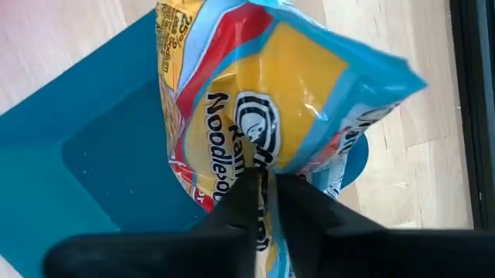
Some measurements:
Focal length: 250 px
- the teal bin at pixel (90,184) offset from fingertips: 0.13 metres to the left / 0.04 metres down / 0.07 metres forward
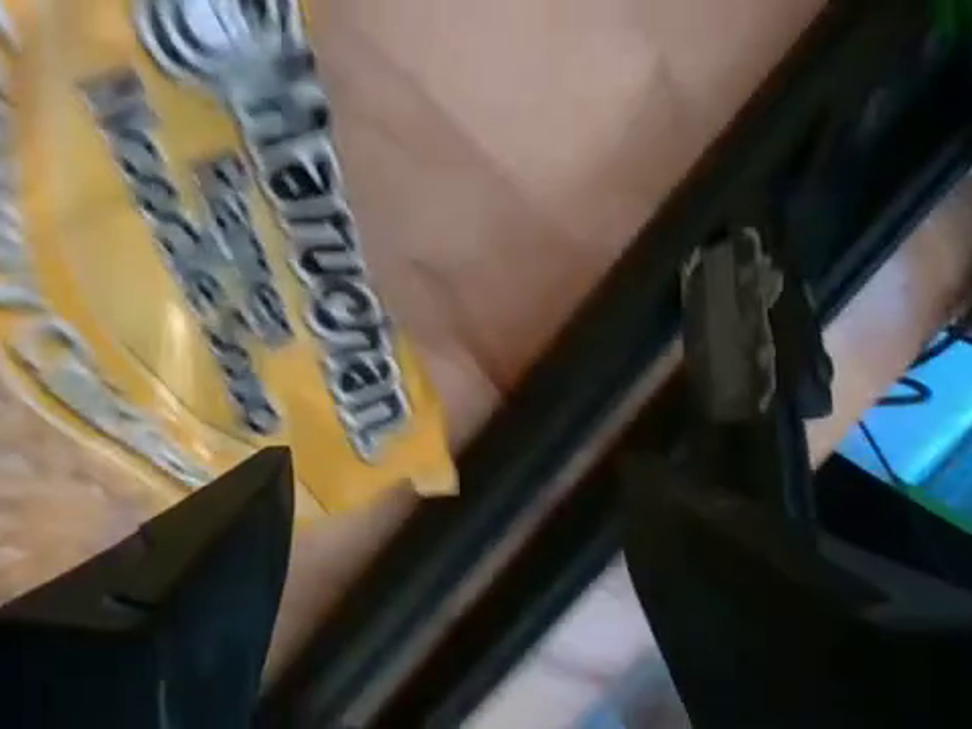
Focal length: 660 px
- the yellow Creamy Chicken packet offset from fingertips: 0.05 metres to the left / 0.04 metres up / 0.01 metres forward
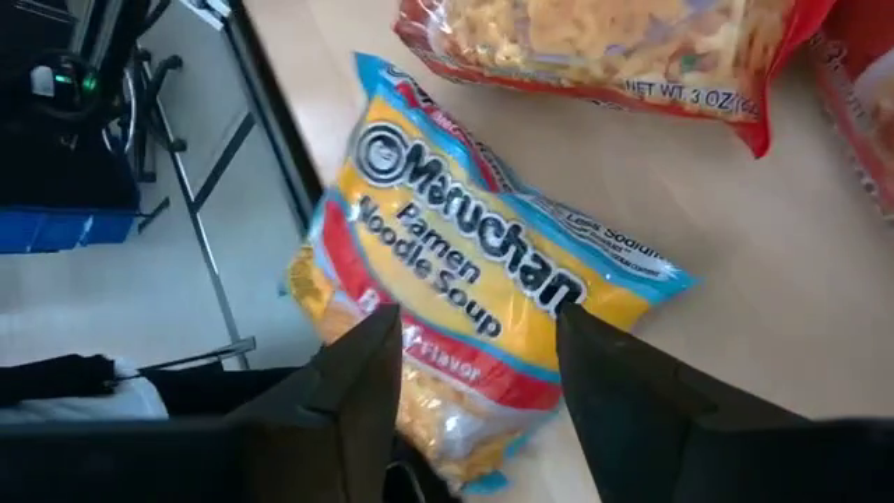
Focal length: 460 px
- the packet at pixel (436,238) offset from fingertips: 0.01 metres to the left / 0.01 metres up / 0.05 metres forward
